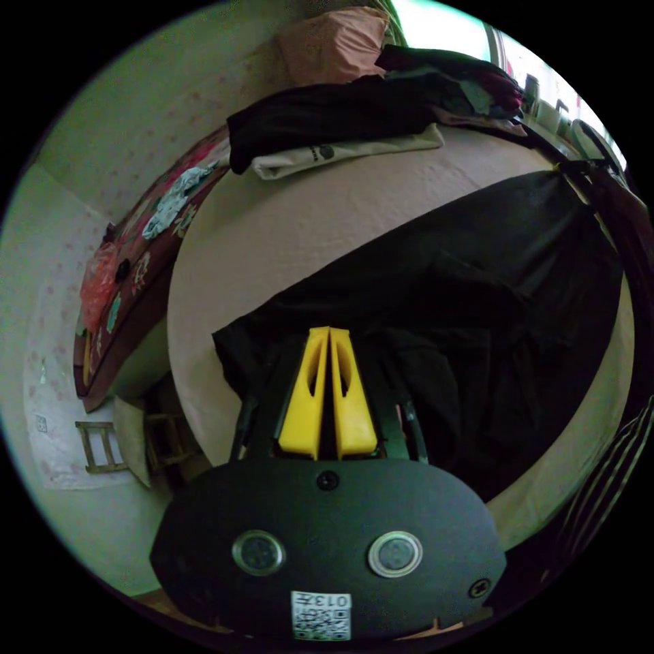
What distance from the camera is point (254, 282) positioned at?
0.240 m

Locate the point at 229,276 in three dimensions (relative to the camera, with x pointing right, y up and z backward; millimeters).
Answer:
(-150, 83, -256)

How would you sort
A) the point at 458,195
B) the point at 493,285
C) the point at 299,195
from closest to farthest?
1. the point at 493,285
2. the point at 458,195
3. the point at 299,195

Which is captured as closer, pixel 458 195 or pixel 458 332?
pixel 458 332

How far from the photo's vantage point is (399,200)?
0.715 feet

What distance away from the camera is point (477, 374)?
142 mm

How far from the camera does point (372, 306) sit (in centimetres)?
19.2

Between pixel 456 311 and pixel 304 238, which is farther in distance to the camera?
pixel 304 238

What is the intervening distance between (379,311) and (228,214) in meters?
0.343

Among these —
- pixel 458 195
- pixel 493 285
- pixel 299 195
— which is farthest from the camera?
pixel 299 195

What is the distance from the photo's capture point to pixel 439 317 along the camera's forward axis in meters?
0.171

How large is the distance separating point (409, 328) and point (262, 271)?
7.67 inches

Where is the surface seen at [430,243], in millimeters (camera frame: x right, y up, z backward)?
(119, 104, -193)

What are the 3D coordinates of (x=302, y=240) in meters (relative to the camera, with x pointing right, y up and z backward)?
(-0.036, 0.122, -0.236)

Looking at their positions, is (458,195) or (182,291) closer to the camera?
(458,195)

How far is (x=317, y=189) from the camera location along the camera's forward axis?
0.842ft

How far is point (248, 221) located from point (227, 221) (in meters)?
0.061

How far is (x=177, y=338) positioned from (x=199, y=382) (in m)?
0.100

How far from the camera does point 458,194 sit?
200mm

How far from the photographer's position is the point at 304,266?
0.225 meters

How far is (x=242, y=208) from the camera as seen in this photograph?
295mm

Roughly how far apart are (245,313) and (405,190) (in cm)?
28.5

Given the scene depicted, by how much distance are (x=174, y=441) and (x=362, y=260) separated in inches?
65.02
